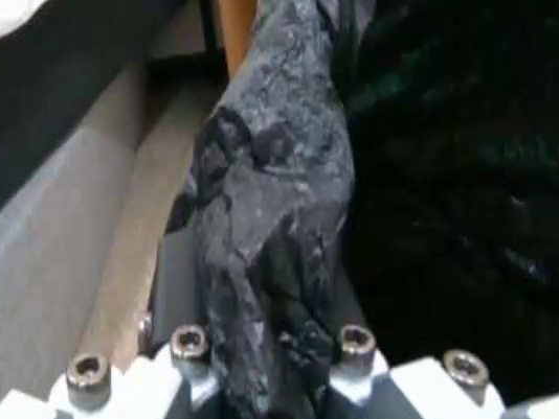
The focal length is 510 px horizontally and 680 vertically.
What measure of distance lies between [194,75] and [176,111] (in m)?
0.16

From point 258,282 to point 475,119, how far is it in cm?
14.4

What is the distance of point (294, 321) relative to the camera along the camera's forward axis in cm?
10.4

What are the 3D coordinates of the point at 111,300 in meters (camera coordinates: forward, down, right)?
(0.677, 0.094, -0.231)

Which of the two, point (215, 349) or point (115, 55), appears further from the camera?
point (115, 55)

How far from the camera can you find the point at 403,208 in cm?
23.1

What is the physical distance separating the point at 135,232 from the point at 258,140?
0.72 m

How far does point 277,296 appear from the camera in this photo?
0.10 m

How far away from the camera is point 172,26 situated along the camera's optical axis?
47.88 inches

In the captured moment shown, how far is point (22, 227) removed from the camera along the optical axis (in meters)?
0.48

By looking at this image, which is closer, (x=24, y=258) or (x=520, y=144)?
(x=520, y=144)

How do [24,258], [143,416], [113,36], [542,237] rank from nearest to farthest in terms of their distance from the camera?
[143,416], [542,237], [24,258], [113,36]

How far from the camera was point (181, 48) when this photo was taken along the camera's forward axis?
124.3 centimetres

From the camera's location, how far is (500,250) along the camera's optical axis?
235 mm

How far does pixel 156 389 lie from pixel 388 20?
0.452 feet

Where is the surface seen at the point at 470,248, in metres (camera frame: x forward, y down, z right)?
(0.238, 0.013, 0.081)

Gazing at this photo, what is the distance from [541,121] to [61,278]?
499 millimetres

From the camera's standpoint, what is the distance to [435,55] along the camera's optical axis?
0.20 m

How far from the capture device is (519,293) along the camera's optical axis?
0.24 meters

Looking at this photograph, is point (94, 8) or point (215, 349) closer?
point (215, 349)

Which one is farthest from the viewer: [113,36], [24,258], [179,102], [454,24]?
[179,102]

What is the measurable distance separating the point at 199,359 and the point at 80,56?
0.59 metres

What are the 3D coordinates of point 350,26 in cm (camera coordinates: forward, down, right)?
(14.0, -3.6, 1.8)
